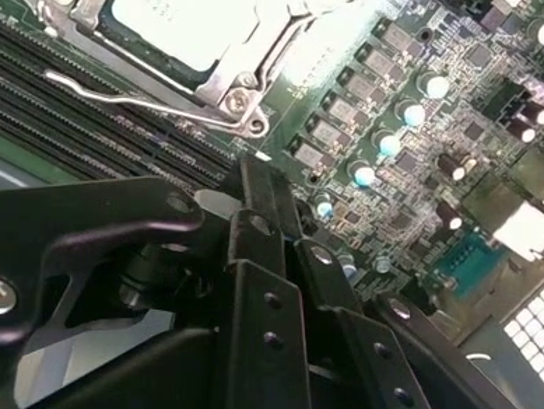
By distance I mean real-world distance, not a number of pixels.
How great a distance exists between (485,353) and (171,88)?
15.9cm

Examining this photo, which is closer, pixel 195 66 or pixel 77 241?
pixel 77 241

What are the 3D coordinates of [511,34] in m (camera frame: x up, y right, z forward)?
(0.062, 0.087, 0.212)

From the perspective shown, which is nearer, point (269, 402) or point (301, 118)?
point (269, 402)

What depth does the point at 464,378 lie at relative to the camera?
10.5 cm

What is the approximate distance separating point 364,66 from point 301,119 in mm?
30

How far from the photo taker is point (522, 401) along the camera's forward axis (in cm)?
20.0

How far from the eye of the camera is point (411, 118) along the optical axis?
0.212m

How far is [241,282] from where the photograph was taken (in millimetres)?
93

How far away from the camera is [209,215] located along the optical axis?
12.2 cm

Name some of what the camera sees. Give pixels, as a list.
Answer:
- thin wire lever (122, 100)

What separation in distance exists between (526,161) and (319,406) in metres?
0.178

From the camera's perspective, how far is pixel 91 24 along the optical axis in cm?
18.4

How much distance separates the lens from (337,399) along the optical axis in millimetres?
88

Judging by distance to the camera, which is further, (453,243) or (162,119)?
(453,243)

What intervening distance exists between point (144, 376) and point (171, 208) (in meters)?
0.041

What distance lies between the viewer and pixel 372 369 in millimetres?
88

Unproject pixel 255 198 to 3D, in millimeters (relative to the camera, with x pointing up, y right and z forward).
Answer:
(2, -4, 138)
